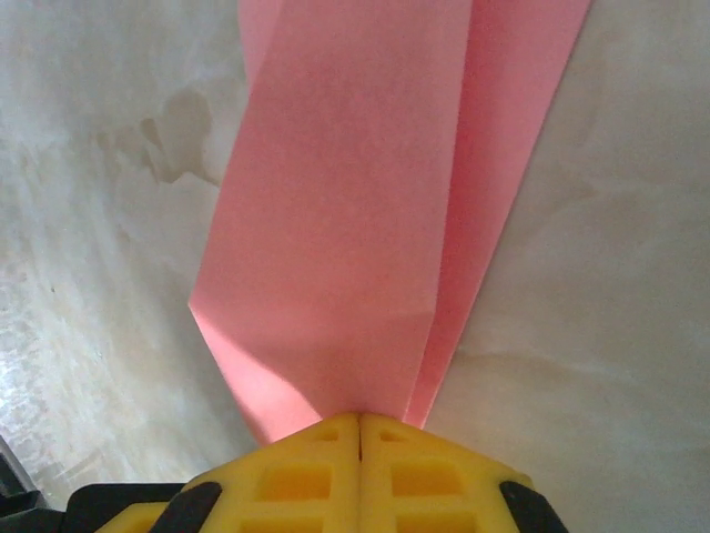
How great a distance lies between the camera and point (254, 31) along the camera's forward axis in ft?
0.336

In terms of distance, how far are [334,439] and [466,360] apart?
0.029 metres

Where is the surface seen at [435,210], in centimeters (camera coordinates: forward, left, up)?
(8.1, -1.5, 1.1)

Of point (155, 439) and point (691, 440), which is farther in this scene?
point (155, 439)

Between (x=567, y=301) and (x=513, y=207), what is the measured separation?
0.018m

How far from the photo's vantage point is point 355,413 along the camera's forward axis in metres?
0.089

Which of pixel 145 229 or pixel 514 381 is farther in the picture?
pixel 145 229

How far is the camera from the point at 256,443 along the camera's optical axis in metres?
0.137

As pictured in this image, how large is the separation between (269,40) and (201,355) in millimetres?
101

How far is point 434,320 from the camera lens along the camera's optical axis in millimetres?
86

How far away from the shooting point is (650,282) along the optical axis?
6.4 cm

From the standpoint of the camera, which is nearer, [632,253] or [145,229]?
[632,253]

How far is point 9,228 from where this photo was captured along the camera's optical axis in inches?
10.42

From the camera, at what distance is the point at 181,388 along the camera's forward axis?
16.2 cm

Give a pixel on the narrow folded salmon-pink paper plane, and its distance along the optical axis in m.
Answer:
[355, 221], 0.091 m

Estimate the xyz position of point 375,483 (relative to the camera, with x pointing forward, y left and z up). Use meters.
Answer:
(0.063, -0.003, -0.031)

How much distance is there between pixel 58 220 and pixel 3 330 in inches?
6.82

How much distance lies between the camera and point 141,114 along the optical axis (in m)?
0.144
